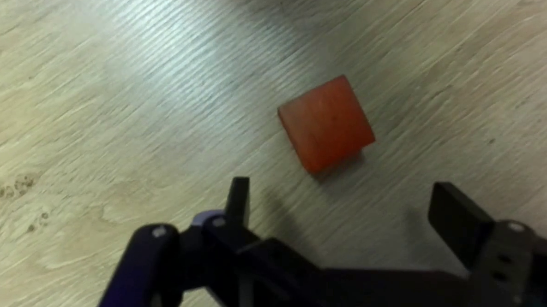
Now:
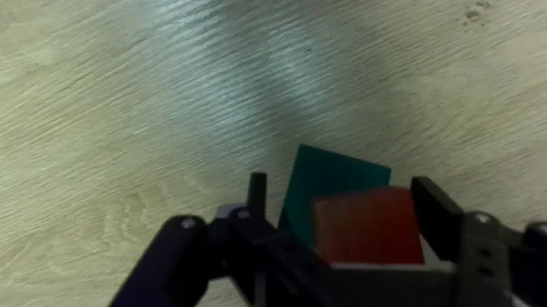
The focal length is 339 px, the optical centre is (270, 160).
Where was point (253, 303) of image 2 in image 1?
on the gripper
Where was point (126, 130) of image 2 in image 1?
hidden
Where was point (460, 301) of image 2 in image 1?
on the gripper
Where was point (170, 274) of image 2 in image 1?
on the gripper
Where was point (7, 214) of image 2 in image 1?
out of view
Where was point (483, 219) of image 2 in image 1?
on the gripper
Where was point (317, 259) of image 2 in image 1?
on the gripper
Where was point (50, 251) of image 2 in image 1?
out of view
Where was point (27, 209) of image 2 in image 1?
out of view
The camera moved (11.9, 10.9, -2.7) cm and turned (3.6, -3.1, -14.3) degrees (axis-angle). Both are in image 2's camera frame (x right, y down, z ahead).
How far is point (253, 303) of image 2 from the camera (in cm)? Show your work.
In image 1: it moves with the camera, so can't triangulate
Depth ≈ 10.8 cm
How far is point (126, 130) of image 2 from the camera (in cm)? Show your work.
In image 1: hidden, so can't triangulate
Depth ≈ 23.2 cm
